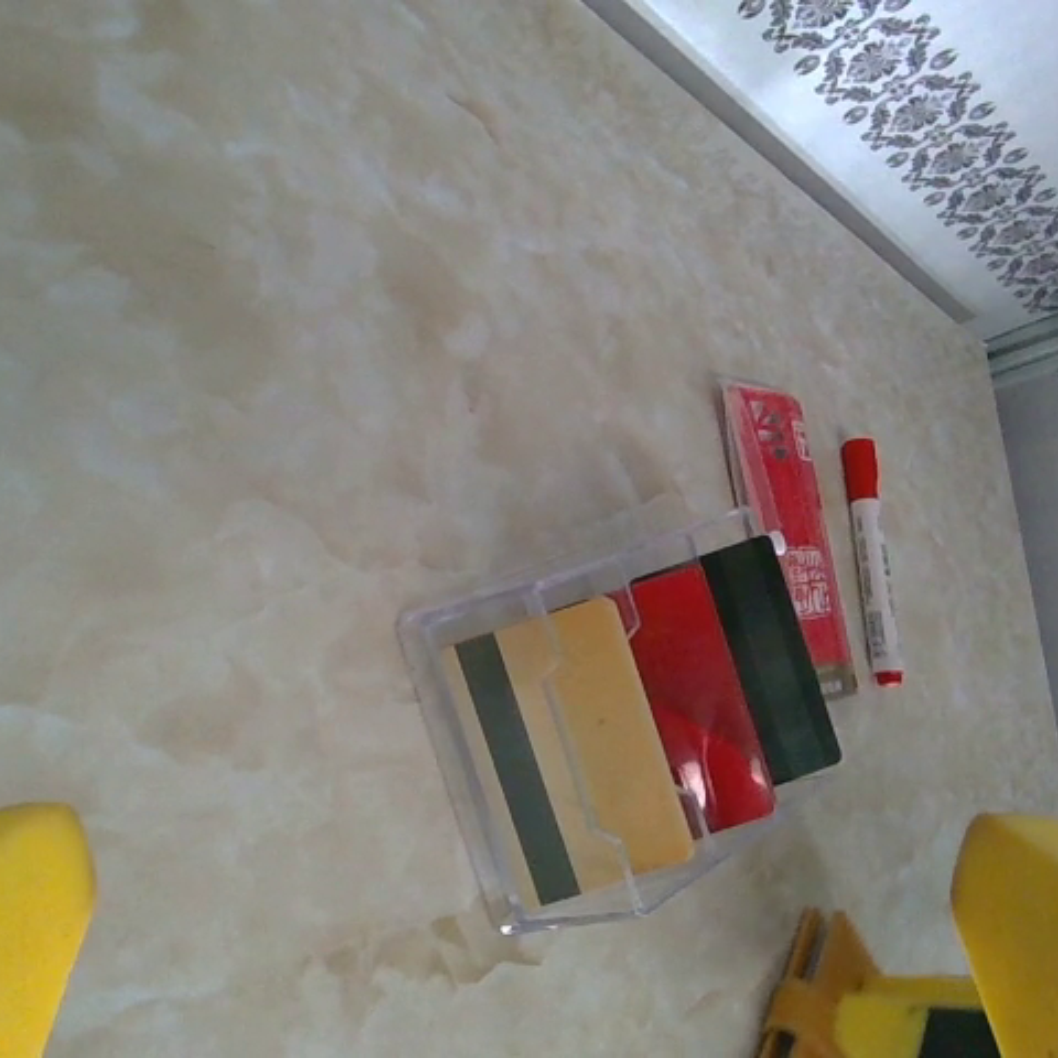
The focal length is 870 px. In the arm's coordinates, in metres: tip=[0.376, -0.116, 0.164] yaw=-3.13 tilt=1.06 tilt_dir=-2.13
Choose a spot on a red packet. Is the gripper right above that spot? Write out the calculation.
Red packet: at (693, 688)
Where the gripper would land: (59, 855)
Offset right in the image ≈ 0.166 m
Offset up in the image ≈ 0.054 m
Image right, in the arm's axes = (cos(yaw), sin(yaw)) = (cos(-3.13), sin(-3.13)) = (-1.000, -0.012)
Image up, in the arm's axes = (-sin(yaw), cos(yaw)) = (0.012, -1.000)
Move = offset right × image right + offset up × image up = 0.166 × (-1.000, -0.012) + 0.054 × (0.012, -1.000) = (-0.165, -0.056) m
New position = tip + move = (0.376, -0.116) + (-0.165, -0.056) = (0.211, -0.172) m
Length of the move = √((-0.165)² + (-0.056)²) = 0.174 m
Lined up (within 0.02 m)? 0.174 ≥ 0.02, so no
